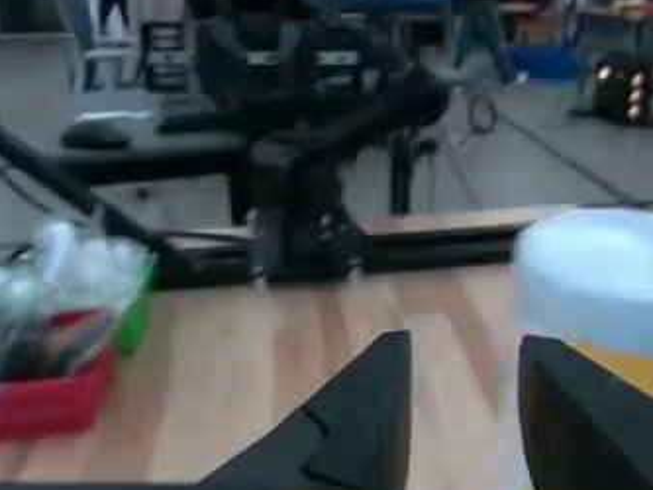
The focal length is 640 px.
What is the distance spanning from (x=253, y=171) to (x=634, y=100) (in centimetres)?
481.7

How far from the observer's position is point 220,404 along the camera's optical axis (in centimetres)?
54.6

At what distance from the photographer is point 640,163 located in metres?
3.947

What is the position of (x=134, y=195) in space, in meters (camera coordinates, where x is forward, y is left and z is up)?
(1.124, 0.320, 0.085)

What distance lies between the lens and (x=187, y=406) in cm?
54.7

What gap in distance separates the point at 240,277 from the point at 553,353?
0.671m

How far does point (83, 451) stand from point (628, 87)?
5088 mm

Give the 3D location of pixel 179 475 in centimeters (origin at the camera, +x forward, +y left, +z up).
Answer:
(47.2, 10.4, -16.6)

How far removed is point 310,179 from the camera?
2.294 ft

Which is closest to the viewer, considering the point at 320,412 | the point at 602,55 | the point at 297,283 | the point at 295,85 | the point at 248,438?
the point at 320,412

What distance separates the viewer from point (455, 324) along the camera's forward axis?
63.7 cm

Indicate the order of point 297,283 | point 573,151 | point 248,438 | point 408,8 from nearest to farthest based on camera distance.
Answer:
point 248,438, point 297,283, point 408,8, point 573,151

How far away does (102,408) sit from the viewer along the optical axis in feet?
1.814

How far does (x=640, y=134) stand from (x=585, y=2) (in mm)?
1143

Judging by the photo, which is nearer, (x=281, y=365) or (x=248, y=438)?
(x=248, y=438)

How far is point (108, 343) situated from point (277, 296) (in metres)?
0.211

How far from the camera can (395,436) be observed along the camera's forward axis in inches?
3.03

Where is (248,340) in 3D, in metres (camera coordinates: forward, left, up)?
(0.636, 0.074, -0.093)

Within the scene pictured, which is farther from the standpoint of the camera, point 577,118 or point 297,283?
point 577,118

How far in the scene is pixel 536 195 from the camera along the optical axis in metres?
3.474

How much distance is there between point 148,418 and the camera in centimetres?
53.4

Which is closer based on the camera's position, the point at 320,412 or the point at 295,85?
the point at 320,412

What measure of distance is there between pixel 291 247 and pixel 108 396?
25.9cm
